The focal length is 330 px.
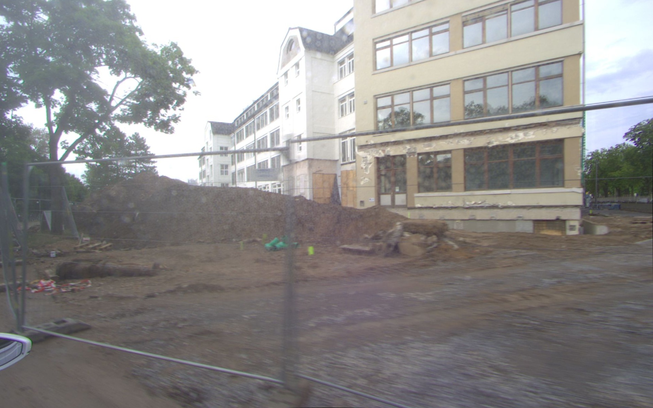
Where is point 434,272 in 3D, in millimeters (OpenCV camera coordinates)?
(2454, 1367, 7640)

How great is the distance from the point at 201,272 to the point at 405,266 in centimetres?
473

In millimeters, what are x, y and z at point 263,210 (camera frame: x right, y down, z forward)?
(-2866, 36, 14993)

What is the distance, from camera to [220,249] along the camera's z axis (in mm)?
11046

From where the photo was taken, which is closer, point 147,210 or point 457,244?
point 457,244

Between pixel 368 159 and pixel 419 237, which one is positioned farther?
pixel 368 159

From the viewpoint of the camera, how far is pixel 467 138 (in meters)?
20.6

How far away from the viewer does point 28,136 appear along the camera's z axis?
1547 cm

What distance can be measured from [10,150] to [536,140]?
223 ft

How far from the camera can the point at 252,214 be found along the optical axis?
575 inches

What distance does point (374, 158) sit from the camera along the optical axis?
23.8 metres

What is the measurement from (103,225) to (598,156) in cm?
9921

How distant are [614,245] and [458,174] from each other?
985 centimetres

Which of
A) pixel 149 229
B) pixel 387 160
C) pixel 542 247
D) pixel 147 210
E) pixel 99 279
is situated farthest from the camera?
pixel 387 160

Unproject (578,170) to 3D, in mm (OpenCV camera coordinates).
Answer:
(13354, -2020, 17711)

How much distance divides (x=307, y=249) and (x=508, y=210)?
1410cm

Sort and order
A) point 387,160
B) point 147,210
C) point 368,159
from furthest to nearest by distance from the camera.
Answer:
point 387,160
point 368,159
point 147,210

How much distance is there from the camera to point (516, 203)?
19183 mm

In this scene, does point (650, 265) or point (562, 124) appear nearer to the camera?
point (650, 265)

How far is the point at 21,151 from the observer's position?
2029 inches

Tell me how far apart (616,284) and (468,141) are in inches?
613

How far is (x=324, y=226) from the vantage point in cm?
1356

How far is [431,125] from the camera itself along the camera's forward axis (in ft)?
6.61
